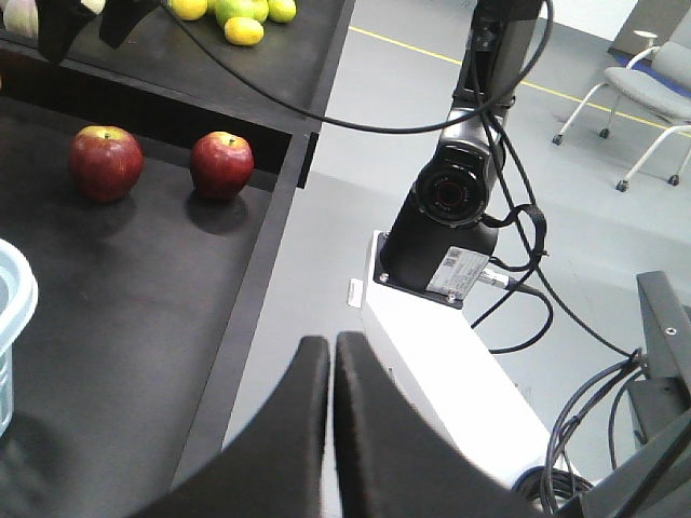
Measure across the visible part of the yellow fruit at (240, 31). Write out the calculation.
Physical size ≈ 7.7 cm
Edges: (225, 31), (263, 31)
Size in pixels = 263 − 225 = 38 px
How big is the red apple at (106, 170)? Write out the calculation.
Physical size ≈ 8.4 cm
Edges: (106, 126), (106, 202)
Size in pixels = 202 − 126 = 76 px
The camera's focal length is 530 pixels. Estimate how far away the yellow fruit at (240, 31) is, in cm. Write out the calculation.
Depth = focal length × physical size / size in pixels = 530 × 7.7 / 38 = 107.4 cm
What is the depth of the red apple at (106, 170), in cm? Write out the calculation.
Depth = focal length × physical size / size in pixels = 530 × 8.4 / 76 = 58.6 cm
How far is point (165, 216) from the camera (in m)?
0.639
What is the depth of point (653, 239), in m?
2.462
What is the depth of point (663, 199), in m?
2.809
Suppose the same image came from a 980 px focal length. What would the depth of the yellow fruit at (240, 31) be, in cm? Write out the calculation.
Depth = focal length × physical size / size in pixels = 980 × 7.7 / 38 = 198.6 cm
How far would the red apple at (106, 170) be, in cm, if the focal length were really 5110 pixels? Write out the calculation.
Depth = focal length × physical size / size in pixels = 5110 × 8.4 / 76 = 564.8 cm
